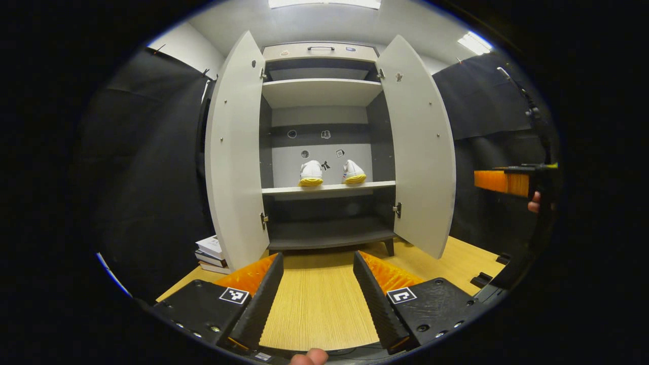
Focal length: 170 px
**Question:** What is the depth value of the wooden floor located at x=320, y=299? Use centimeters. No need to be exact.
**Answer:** About 34 cm.

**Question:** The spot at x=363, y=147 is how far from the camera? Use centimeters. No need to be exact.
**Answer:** About 73 cm.

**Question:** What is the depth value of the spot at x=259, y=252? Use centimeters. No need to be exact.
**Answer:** About 38 cm.

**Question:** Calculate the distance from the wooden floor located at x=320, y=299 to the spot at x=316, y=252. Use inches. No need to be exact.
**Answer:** About 11 in.

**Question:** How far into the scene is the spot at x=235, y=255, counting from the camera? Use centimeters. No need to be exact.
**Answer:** About 26 cm.

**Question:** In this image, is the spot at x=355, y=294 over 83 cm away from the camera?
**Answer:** Nope.

